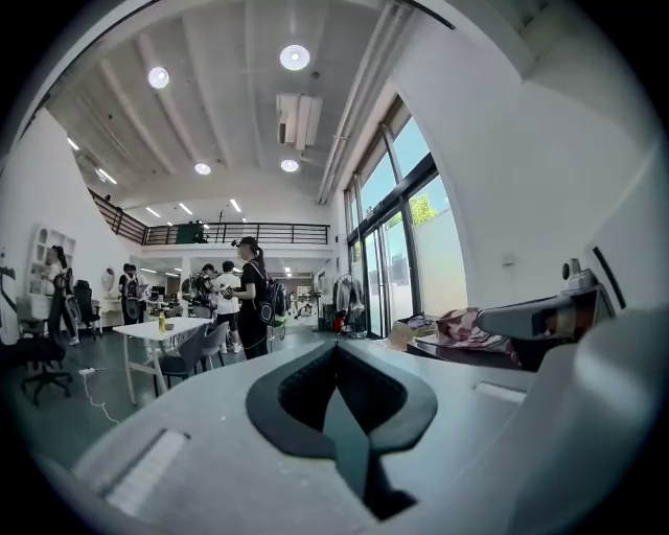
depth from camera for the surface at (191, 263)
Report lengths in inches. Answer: 143.2 inches
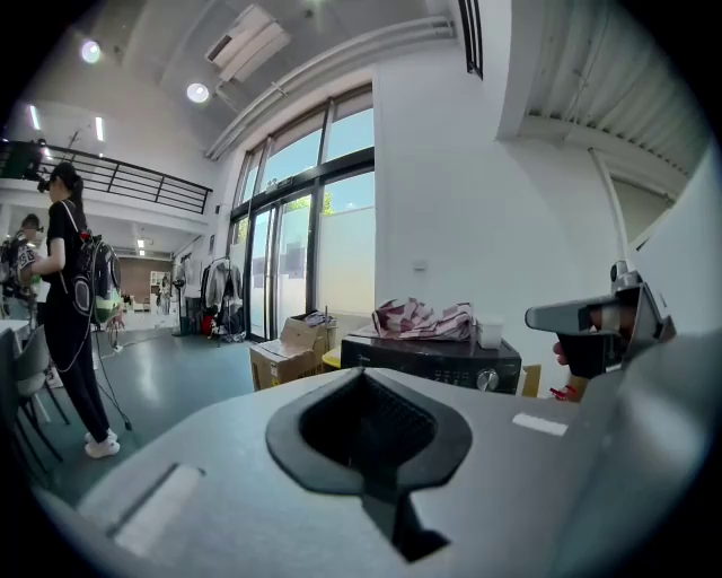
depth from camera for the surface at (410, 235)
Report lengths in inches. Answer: 50.6 inches
